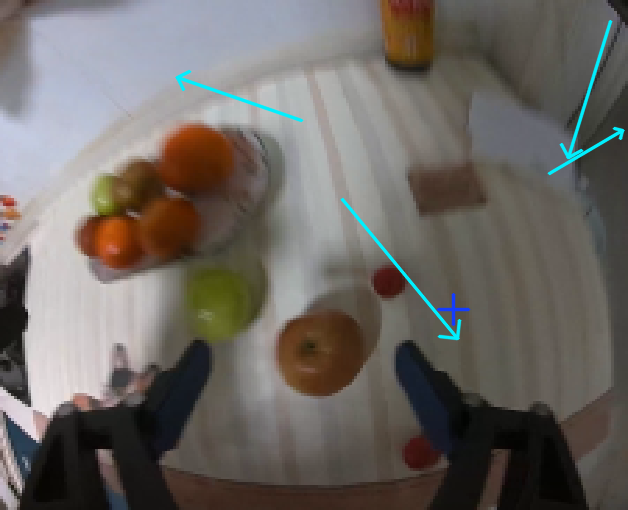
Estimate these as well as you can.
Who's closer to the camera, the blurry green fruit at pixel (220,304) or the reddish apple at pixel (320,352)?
That's the reddish apple.
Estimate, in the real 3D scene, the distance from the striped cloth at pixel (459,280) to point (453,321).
It's about 1.4 inches.
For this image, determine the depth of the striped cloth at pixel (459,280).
Roughly 8.2 inches from the viewpoint.
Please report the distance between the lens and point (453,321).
Around 7.8 inches.
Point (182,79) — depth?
Depth: 11.5 inches.
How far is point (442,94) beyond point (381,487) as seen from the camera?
About 3.9 inches further away.
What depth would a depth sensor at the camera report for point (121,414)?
It's 2.2 inches away.
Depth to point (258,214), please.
10.3 inches from the camera.
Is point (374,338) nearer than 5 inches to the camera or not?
No.
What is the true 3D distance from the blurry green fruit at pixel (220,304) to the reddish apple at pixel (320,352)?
Around 3.3 inches.
